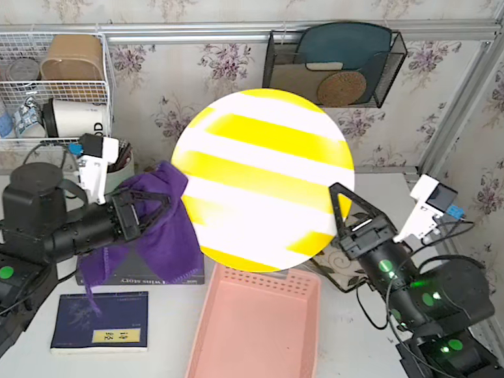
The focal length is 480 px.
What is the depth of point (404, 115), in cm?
115.8
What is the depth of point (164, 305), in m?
0.993
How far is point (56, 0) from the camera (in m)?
0.946
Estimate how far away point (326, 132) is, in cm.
64.6
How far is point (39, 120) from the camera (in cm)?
94.0
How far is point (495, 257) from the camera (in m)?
1.034
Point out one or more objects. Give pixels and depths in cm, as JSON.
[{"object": "round cork coaster", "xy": [338, 88], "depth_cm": 98.8}, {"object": "teal plate in holder", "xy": [357, 46], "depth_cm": 96.6}]
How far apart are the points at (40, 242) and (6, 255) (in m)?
0.047
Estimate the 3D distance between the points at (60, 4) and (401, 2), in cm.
68.2
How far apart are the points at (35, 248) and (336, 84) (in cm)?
72.8
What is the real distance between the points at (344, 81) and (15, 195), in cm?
74.0
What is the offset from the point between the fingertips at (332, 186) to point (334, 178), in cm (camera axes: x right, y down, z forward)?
0.1, -1.0, -0.6
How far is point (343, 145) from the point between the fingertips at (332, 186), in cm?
5.6
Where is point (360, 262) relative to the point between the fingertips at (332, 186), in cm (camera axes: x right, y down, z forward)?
2.5, 10.0, -3.5
